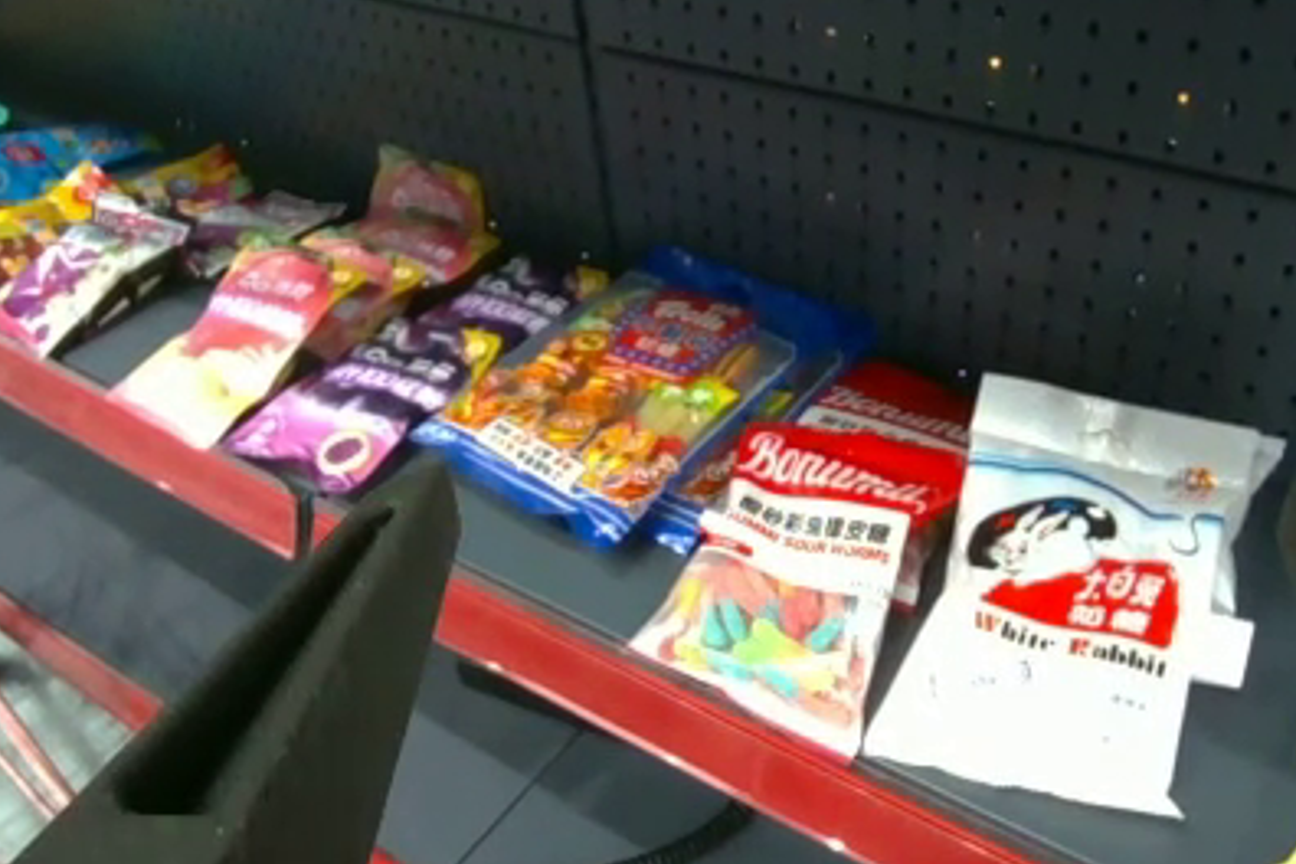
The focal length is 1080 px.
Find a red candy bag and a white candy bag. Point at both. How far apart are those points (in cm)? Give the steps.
Red candy bag: at (767, 623), depth ≈ 50.8 cm
White candy bag: at (1058, 656), depth ≈ 46.9 cm
Offset across the image ≈ 12.8 cm
Depth offset = 50.8 - 46.9 = 3.9 cm
Distance = √(offset across the image² + depth offset²) = √(12.8² + 3.9²) = 13.4 cm
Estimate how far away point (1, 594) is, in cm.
111.6
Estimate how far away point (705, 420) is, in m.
0.607
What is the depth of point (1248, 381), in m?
0.585
